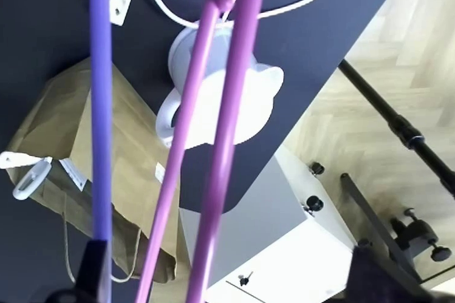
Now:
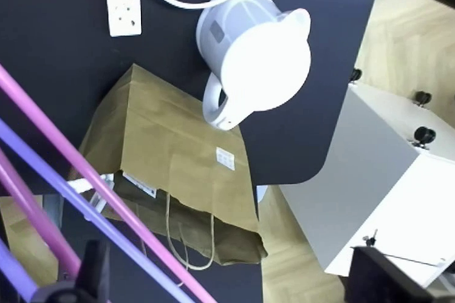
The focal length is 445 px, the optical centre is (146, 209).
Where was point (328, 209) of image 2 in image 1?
[217, 242]
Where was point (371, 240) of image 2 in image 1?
[245, 279]
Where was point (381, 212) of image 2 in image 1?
[261, 259]
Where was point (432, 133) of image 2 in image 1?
[320, 203]
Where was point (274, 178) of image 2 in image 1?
[196, 205]
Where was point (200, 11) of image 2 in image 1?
[182, 28]
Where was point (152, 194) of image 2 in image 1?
[80, 186]
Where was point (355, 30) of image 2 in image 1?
[304, 99]
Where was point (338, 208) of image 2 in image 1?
[226, 243]
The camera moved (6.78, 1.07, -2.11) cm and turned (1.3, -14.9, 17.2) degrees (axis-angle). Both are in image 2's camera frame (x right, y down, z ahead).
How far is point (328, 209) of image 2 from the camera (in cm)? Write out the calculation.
Same point in image 1: (217, 242)
Lens distortion: small
With the camera's turn undone = (217, 242) rotated by (-1.3, 14.9, -17.2) degrees = (351, 213)
Disparity in x = 351 - 328 = 23 px
Pixels from centre = 351 - 146 = 205 px
Depth = (focal length * move right - pixels from centre * move ahead) / disparity = (445 * 6.78 - 205 * (-2.11)) / 23 = (3017.1 - (-432.55)) / 23 = 3449.65 / 23 = 150.0 cm
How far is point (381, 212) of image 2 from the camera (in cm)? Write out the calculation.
Same point in image 1: (261, 259)
Lens distortion: small
With the camera's turn undone = (261, 259) rotated by (-1.3, 14.9, -17.2) degrees = (408, 216)
Disparity in x = 408 - 381 = 27 px
Pixels from centre = 408 - 146 = 262 px
Depth = (focal length * move right - pixels from centre * move ahead) / disparity = (445 * 6.78 - 262 * (-2.11)) / 27 = (3017.1 - (-552.82)) / 27 = 3569.92 / 27 = 132.2 cm
